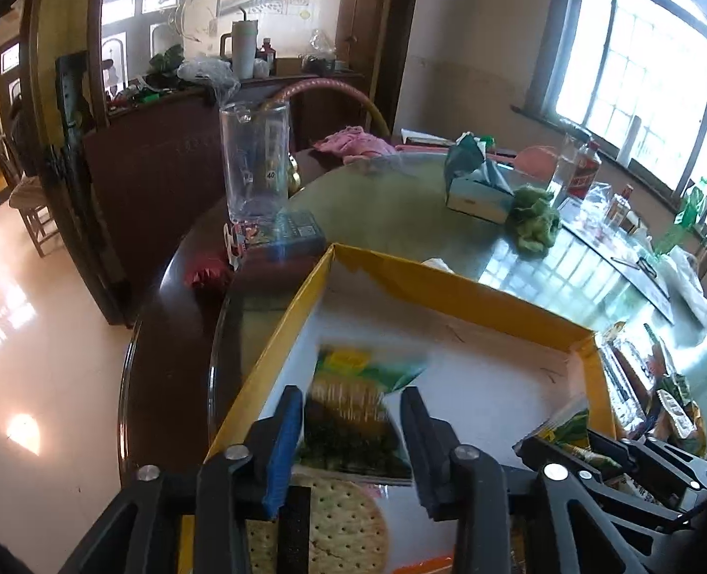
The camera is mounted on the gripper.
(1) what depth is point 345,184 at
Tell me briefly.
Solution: About 15.5 inches from the camera.
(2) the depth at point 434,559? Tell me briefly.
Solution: The depth is 4.2 inches.
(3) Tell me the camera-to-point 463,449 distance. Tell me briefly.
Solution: Roughly 2.9 inches from the viewpoint.
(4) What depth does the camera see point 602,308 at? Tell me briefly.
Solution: Estimated at 11.7 inches.
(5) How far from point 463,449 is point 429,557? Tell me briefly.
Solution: Straight line: 3.8 inches.
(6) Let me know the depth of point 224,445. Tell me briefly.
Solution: 4.6 inches, roughly.
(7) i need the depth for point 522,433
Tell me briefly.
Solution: Point 522,433 sits about 6.6 inches away.
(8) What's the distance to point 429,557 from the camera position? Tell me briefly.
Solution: Roughly 4.2 inches.
